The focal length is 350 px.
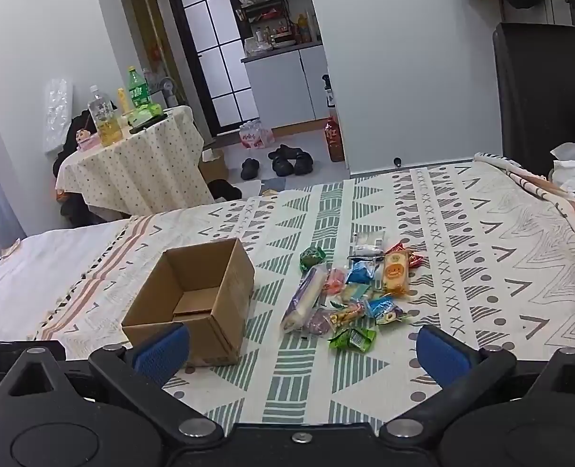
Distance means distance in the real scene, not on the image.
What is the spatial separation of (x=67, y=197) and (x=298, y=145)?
5.526 ft

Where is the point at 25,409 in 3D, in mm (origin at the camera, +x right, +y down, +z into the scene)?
(-53, 35, 50)

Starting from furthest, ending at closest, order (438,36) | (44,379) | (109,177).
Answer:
1. (438,36)
2. (109,177)
3. (44,379)

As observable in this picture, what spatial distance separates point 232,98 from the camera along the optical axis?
3.369m

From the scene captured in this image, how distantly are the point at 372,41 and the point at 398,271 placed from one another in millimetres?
1383

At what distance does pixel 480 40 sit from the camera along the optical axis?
1.310 metres

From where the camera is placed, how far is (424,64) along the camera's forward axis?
1462 mm

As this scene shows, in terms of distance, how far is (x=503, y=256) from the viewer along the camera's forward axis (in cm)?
48.7

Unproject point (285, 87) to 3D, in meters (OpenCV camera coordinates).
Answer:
(-0.021, -1.211, 2.751)

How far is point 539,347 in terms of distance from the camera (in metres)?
0.330

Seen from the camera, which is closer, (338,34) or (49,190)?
(338,34)

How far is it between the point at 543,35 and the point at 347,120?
1.202 m

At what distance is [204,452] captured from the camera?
50mm

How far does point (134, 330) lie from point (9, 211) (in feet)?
6.528

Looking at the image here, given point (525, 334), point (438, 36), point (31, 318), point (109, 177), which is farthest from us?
point (438, 36)

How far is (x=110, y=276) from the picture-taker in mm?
805

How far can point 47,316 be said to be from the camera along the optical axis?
70.6 cm

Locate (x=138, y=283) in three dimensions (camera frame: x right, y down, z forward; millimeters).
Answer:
(-332, 109, 732)

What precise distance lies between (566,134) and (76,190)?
1.529 meters

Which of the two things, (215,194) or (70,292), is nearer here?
(70,292)

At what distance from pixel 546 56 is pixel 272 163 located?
1.830 m

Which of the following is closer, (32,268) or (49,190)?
(32,268)

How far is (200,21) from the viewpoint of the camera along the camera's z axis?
2953 millimetres
